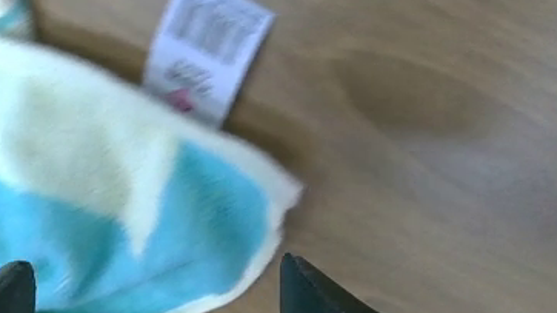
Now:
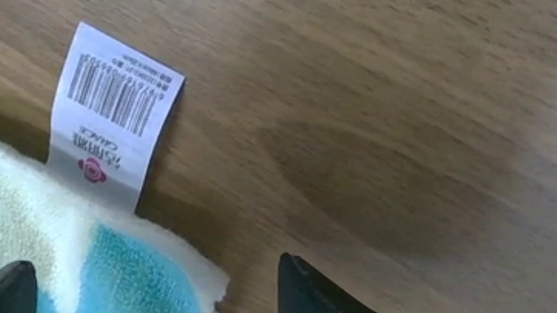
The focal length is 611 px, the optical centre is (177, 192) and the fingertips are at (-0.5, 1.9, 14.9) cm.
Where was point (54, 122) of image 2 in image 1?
[152, 56]
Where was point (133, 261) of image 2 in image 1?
[209, 184]
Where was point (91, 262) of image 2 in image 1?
[171, 186]
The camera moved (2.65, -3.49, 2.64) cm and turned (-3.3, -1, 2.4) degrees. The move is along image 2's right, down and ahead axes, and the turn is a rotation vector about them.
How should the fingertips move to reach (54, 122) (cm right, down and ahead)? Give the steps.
Match in image 1: (152, 56)
Lens distortion: small
With the camera's turn undone = (152, 56) rotated by (3.3, 1, -2.4) degrees = (156, 20)
Disparity in x = 156 - 54 = 102 px
Pixels from centre = 156 - 177 = -21 px
Depth = (focal length * move right - pixels from centre * move ahead) / disparity = (611 * 2.65 - (-21) * 2.64) / 102 = (1619.15 - (-55.44)) / 102 = 1674.59 / 102 = 16.4 cm
Right of the camera = (x - centre x) * depth / focal length = (54 - 177) * 16.4 / 611 = -3.3 cm
Down from the camera = (y - centre y) * depth / focal length = (122 - 192) * 16.4 / 611 = -1.9 cm
From the fingertips = (right, down, depth) - fingertips = (-3.3, -1.9, 16.4) - (-0.5, 1.9, 14.9) = (-2.8, -3.8, 1.5) cm
Between the fingers? no
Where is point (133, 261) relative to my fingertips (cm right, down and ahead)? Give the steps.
Match in image 1: (209, 184)
Lens distortion: small
With the camera's turn undone = (209, 184) rotated by (3.3, 1, -2.4) degrees = (219, 147)
Disparity in y = 147 - 261 = -114 px
Pixels from centre = 147 - 192 = -45 px
Depth = (focal length * move down - pixels from centre * move ahead) / disparity = (611 * (-3.49) - (-45) * 2.64) / (-114) = (-2132.39 - (-118.8)) / (-114) = -2013.59 / (-114) = 17.7 cm
Right of the camera = (x - centre x) * depth / focal length = (133 - 177) * 17.7 / 611 = -1.3 cm
Down from the camera = (y - centre y) * depth / focal length = (261 - 192) * 17.7 / 611 = 2.0 cm
From the fingertips = (right, down, depth) - fingertips = (-1.3, 2.0, 17.7) - (-0.5, 1.9, 14.9) = (-0.8, 0.1, 2.8) cm
Between the fingers? no
